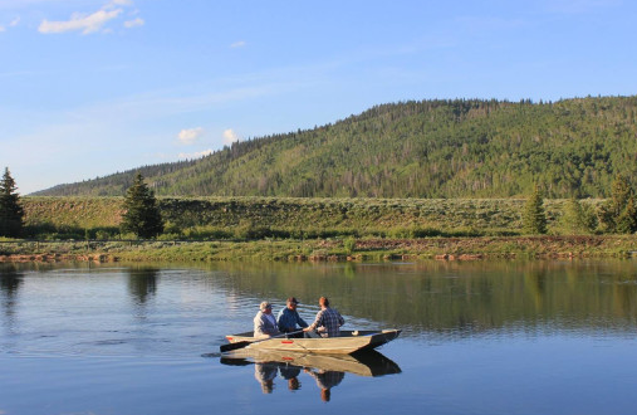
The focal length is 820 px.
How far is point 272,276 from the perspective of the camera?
43647 millimetres

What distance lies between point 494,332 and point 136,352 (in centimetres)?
1024

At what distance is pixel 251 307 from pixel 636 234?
4422cm

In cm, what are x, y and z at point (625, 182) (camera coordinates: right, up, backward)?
(2551, 203, -6960)

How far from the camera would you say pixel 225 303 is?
30831 mm

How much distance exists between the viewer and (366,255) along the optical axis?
57539 millimetres

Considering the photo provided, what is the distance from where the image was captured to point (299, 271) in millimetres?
46859

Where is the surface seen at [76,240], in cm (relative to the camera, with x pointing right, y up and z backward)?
(-2244, -310, -7432)

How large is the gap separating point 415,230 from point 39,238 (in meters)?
35.2

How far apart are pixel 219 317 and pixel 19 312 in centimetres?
748

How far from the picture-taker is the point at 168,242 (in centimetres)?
6906

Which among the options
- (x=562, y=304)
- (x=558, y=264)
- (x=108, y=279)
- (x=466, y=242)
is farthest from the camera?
(x=466, y=242)

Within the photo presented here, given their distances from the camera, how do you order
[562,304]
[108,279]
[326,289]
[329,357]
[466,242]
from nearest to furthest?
1. [329,357]
2. [562,304]
3. [326,289]
4. [108,279]
5. [466,242]

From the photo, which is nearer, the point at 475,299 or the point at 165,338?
the point at 165,338

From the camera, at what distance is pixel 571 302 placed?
3095cm

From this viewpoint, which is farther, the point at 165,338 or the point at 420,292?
the point at 420,292

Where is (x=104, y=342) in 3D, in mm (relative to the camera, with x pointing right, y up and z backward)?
(-5907, -3741, -22257)

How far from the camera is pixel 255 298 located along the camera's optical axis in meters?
32.4

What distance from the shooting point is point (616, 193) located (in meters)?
69.3

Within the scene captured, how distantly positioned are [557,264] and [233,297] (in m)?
25.4

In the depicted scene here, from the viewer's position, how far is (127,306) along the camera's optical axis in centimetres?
3020

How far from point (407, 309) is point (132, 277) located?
19.9 metres

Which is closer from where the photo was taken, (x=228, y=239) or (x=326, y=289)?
(x=326, y=289)
